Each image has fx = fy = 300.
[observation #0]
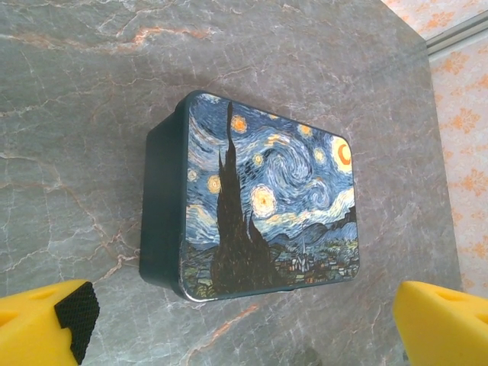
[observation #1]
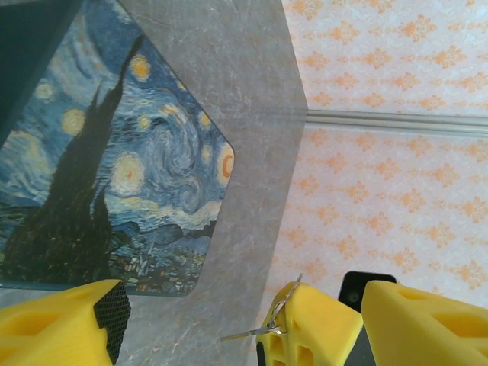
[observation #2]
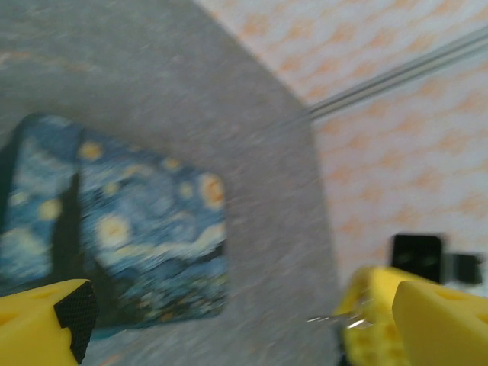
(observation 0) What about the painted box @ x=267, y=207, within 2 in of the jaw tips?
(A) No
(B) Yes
A
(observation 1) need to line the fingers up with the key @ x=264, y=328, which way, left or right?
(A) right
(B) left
A
